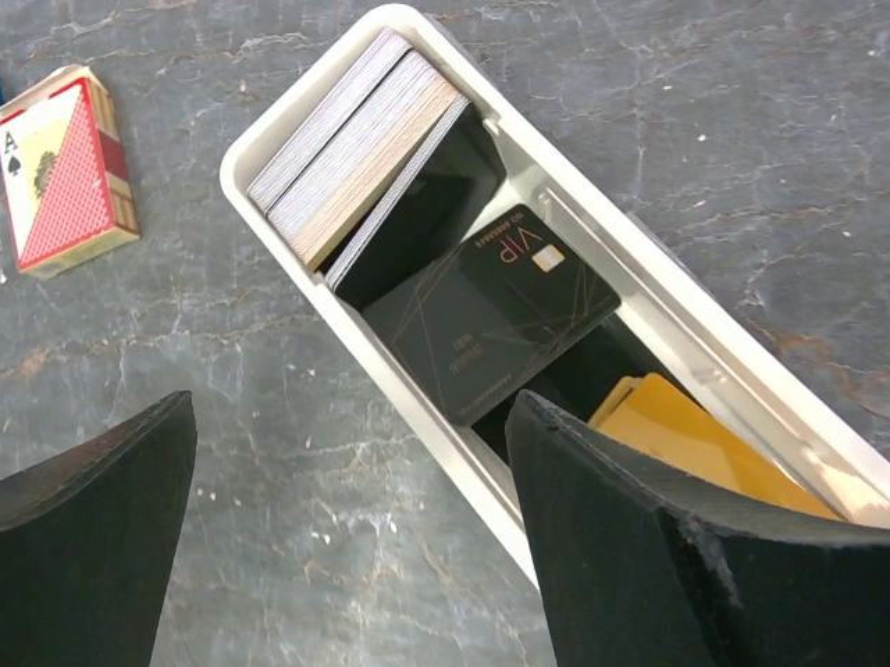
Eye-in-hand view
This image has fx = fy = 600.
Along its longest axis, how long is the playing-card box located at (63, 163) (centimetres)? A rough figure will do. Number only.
10
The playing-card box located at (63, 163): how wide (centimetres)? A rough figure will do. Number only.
7
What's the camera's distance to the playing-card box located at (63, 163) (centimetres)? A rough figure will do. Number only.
32
